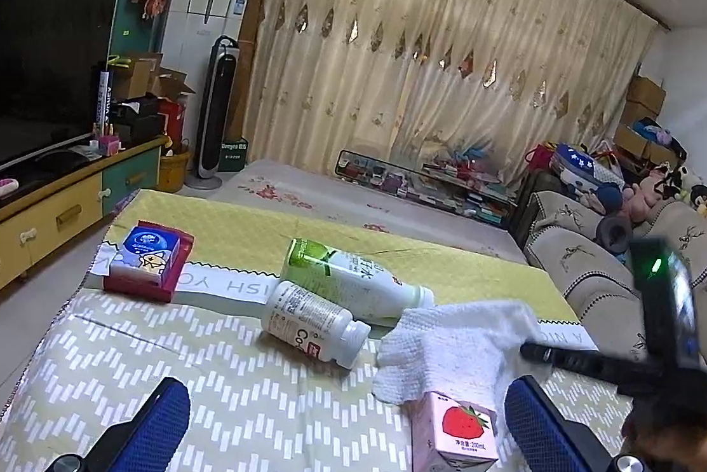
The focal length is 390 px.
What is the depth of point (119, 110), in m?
1.61
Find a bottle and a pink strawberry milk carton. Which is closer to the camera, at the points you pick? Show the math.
Bottle: pixel (305, 320), depth: about 30.5 cm
Pink strawberry milk carton: pixel (453, 438), depth: about 23.5 cm
Depths: 23.5 < 30.5
Closer to the camera: pink strawberry milk carton
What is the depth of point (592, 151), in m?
2.43
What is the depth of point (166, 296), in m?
0.33
